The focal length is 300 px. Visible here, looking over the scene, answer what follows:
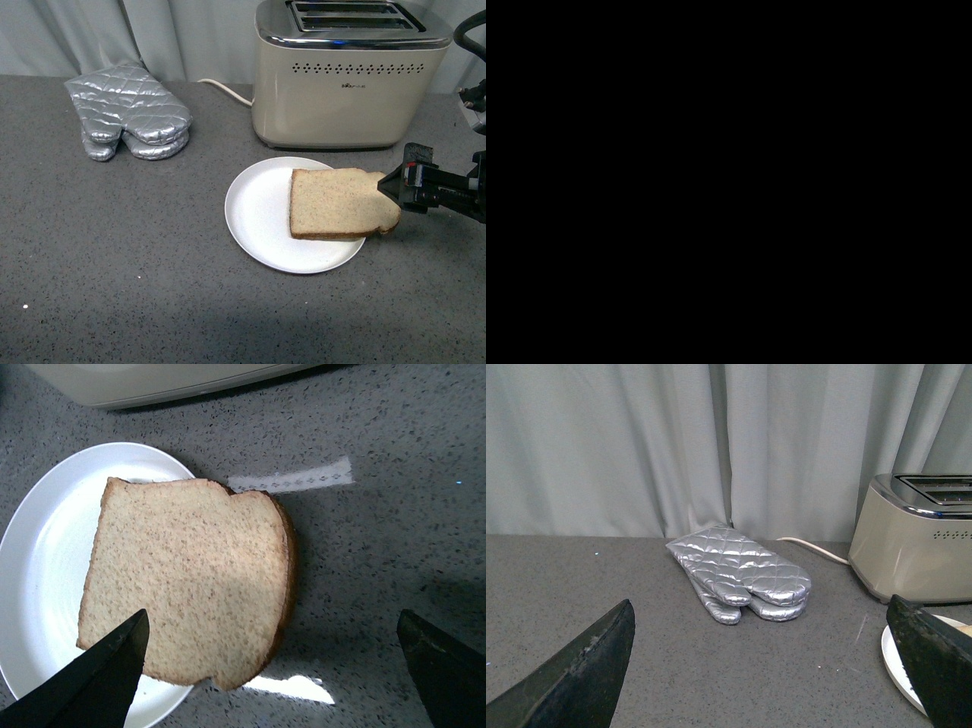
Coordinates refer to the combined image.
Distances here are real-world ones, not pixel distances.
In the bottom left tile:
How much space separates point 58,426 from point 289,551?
9.32 inches

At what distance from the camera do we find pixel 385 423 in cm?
16.3

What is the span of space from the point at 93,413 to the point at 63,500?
0.075m

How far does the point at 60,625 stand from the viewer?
21.2 centimetres

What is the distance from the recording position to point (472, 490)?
145 mm

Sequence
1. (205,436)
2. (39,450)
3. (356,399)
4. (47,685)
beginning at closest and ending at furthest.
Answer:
(47,685) → (356,399) → (205,436) → (39,450)

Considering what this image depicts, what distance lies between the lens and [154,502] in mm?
169

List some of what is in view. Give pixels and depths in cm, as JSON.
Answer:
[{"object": "bread", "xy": [190, 584], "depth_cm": 15.0}]

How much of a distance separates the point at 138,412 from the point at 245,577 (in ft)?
0.535

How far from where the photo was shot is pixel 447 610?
0.140 m

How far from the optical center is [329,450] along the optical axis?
0.171 m

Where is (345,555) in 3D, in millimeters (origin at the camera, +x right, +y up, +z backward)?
(54, -3, -159)

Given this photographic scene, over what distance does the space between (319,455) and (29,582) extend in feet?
0.735

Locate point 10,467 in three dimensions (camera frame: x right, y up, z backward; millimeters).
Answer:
(-205, 73, -263)

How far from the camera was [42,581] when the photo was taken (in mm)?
223

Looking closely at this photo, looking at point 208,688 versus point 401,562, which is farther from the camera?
point 208,688

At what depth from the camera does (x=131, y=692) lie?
3.45 inches

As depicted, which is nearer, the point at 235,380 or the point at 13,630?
the point at 235,380
